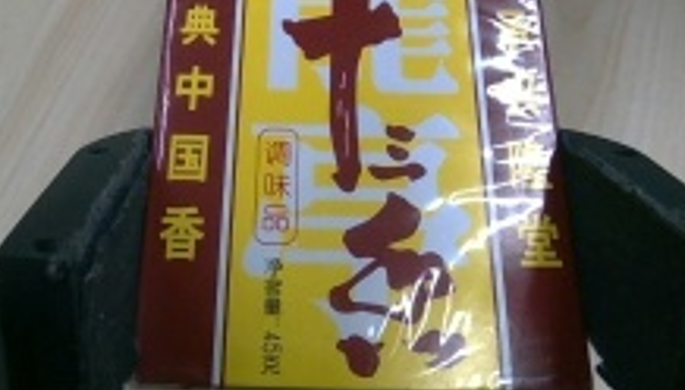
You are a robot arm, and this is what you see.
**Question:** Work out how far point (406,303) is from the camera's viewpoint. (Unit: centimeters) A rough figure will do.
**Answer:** 8

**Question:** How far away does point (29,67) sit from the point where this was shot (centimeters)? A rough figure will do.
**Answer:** 20

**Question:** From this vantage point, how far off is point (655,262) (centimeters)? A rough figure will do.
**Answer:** 8

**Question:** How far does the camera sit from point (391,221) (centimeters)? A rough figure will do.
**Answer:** 9

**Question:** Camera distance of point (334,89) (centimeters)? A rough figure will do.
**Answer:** 9

